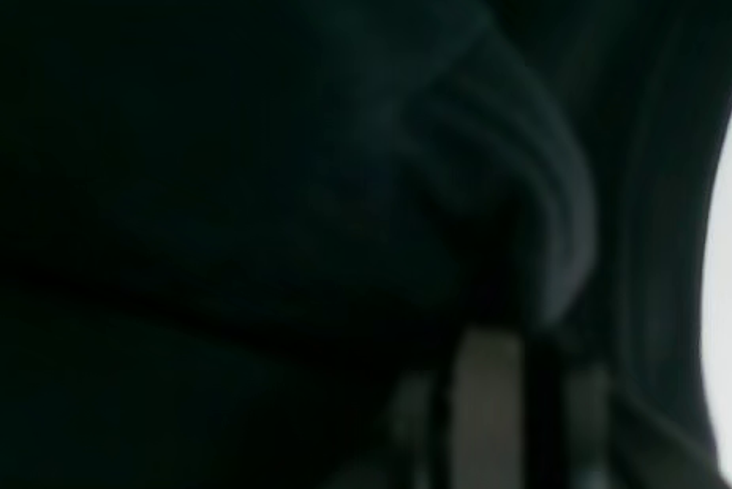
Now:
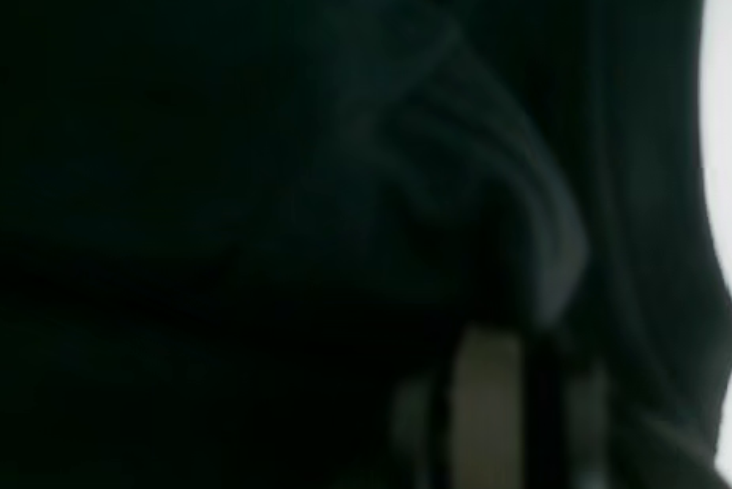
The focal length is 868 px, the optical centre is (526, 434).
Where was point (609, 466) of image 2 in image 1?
on the gripper
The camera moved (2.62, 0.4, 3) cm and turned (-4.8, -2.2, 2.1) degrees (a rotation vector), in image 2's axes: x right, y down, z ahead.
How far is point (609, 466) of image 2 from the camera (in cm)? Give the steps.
In image 1: it moves with the camera, so can't triangulate
Depth by eye ≈ 9.3 cm
